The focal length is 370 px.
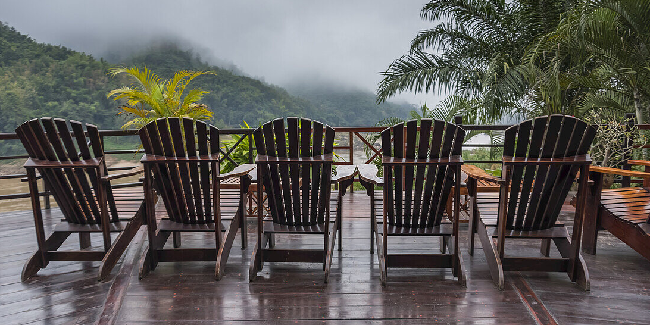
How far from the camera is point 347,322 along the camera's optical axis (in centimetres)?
205

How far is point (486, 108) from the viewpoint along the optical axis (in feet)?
25.2

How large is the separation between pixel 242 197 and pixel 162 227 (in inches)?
24.6

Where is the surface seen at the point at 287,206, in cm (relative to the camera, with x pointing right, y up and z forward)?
(-27, -32, 267)

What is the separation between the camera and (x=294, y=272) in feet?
8.82

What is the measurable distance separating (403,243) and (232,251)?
1470 millimetres

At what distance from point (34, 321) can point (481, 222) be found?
2877 millimetres

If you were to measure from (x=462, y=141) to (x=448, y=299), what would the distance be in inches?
39.1

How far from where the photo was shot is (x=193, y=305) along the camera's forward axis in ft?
7.33

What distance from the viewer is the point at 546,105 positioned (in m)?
6.75

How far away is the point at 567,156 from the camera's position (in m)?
2.29

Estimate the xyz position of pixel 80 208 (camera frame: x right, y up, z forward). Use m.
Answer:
(-1.80, -0.34, 2.70)

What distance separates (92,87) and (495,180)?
1734 cm

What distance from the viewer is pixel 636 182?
468 cm

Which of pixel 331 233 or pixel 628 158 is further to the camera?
pixel 628 158

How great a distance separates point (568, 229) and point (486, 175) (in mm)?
1694

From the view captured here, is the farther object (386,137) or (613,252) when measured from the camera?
(613,252)

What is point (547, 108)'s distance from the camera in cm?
670

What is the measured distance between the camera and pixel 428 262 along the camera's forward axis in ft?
8.39

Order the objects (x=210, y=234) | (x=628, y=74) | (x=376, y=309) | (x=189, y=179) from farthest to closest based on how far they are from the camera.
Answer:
1. (x=628, y=74)
2. (x=210, y=234)
3. (x=189, y=179)
4. (x=376, y=309)

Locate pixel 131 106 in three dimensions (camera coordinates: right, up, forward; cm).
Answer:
(-339, 98, 646)

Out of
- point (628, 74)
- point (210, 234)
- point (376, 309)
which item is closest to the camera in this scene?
point (376, 309)

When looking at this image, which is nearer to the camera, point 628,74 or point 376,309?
point 376,309
